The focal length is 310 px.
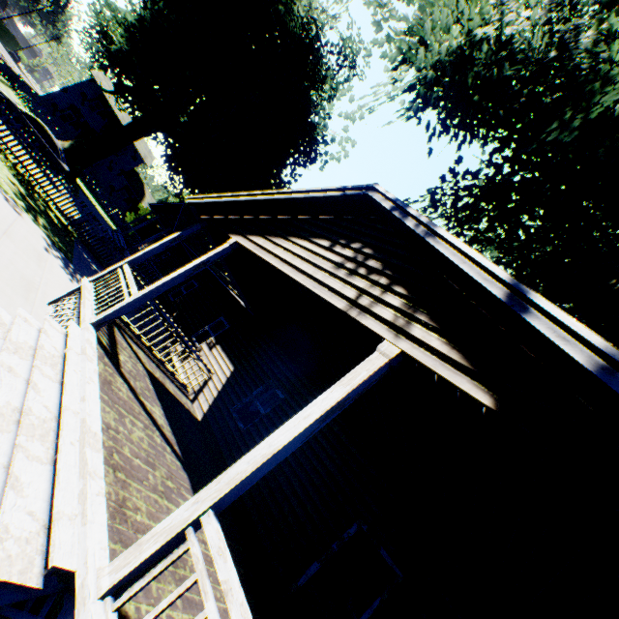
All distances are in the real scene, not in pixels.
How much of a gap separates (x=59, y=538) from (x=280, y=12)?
33.5m

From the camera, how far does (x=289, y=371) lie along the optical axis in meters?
10.4

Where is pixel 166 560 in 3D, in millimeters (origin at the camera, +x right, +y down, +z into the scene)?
(-1206, 2122, 2617)

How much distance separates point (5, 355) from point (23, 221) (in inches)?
332

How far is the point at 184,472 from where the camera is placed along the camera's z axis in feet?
19.8

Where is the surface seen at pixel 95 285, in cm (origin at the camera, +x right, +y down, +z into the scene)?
(-563, -62, 814)

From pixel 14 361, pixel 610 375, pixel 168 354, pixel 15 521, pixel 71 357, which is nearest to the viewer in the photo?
pixel 610 375

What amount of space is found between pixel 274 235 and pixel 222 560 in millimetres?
5597

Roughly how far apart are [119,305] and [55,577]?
4.86 meters

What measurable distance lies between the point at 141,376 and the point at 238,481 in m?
5.59

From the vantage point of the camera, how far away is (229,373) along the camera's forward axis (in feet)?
36.7

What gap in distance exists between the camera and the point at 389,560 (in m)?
6.02

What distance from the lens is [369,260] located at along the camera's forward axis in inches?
194

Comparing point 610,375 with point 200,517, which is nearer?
point 610,375

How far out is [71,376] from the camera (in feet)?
14.6

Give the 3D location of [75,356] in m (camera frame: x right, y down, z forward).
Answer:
(-3.76, 0.75, 4.98)

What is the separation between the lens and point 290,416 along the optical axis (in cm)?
911

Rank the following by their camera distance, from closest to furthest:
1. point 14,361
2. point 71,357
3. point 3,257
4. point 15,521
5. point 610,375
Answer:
point 610,375, point 15,521, point 14,361, point 71,357, point 3,257

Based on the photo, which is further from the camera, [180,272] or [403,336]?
[180,272]

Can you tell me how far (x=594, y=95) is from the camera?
17.4ft

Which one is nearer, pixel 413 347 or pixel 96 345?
pixel 413 347

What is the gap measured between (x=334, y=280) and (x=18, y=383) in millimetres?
4471

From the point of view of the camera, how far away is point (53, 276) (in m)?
9.35
